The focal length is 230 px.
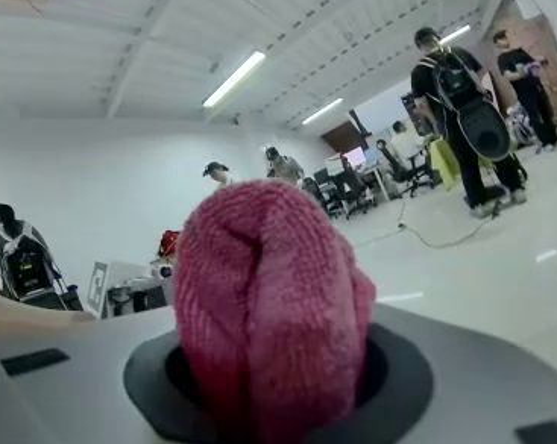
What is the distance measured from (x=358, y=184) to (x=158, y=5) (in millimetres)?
4094

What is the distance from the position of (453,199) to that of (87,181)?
4.520 meters

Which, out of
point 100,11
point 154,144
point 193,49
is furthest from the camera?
point 154,144

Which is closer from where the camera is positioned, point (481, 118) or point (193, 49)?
point (481, 118)

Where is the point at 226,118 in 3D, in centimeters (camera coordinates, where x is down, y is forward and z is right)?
(-215.2, 441.9, -110.9)

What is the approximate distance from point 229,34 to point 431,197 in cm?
362.6

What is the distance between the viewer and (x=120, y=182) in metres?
2.579

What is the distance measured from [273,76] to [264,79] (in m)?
0.183

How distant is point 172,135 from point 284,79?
231.9 centimetres

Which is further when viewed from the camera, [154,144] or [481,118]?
[154,144]

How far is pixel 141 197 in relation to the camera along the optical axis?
2765 mm

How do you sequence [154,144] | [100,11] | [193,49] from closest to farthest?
[100,11], [193,49], [154,144]

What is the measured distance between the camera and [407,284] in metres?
1.412

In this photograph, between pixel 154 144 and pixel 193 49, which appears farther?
pixel 154 144

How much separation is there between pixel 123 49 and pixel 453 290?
352.1 centimetres

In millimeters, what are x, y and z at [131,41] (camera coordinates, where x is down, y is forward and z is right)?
(-1840, 1697, -1604)

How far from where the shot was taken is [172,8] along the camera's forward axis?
1389 mm

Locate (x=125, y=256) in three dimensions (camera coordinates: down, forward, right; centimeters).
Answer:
(46.8, 244.5, -179.4)

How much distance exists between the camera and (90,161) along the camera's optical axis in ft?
7.595

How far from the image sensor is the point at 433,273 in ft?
4.415

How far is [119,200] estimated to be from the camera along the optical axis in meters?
2.522

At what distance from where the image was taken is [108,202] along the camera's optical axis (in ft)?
7.948

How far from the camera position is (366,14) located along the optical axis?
2.483 meters
